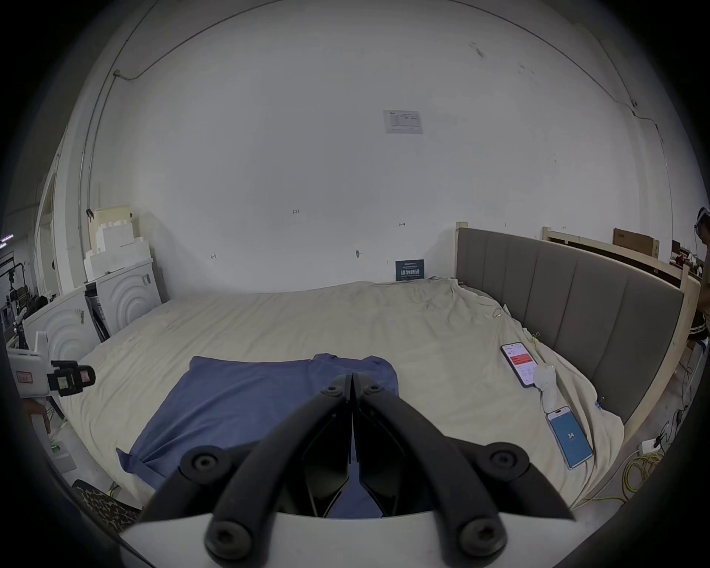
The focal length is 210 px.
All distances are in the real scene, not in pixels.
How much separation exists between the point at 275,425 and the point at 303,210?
1.080 meters

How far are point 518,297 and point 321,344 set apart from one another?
68.4cm

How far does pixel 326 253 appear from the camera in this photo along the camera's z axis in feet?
4.010

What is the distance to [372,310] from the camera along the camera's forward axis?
859 mm

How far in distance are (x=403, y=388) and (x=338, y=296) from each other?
657 mm

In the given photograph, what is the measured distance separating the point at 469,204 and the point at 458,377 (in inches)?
42.83

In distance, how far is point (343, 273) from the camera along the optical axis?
1255 mm

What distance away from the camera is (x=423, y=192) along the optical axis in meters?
1.108

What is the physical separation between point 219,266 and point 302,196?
29.27 inches

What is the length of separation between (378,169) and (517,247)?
0.838 meters

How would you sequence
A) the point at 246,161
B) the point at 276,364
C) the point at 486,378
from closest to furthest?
the point at 486,378
the point at 276,364
the point at 246,161

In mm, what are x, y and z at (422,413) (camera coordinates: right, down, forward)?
(139, 266, 370)

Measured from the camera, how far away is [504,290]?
0.661 meters

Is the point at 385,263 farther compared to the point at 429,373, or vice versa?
the point at 385,263

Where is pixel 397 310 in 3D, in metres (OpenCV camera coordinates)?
(0.168, 0.105, 0.830)

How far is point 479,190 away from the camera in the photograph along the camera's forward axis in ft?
3.574

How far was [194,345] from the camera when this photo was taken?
0.630 metres

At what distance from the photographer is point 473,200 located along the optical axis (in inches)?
43.69

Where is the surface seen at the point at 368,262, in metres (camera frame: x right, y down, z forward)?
(0.077, -0.130, 1.236)

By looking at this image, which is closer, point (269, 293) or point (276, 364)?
point (276, 364)

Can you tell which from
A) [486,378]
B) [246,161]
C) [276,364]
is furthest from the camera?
[246,161]

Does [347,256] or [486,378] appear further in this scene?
[347,256]

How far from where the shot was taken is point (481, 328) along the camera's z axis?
60.4cm
